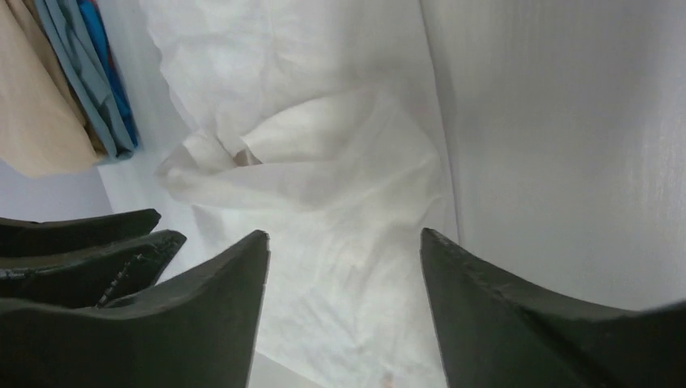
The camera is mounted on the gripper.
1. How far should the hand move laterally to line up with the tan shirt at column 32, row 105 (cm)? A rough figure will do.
Estimate: 33 cm to the left.
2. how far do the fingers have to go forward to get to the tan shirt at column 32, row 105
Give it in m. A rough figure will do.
Something like 0.22 m.
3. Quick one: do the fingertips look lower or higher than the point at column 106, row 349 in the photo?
The fingertips are higher in the photo.
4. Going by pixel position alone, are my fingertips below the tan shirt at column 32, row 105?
Yes.
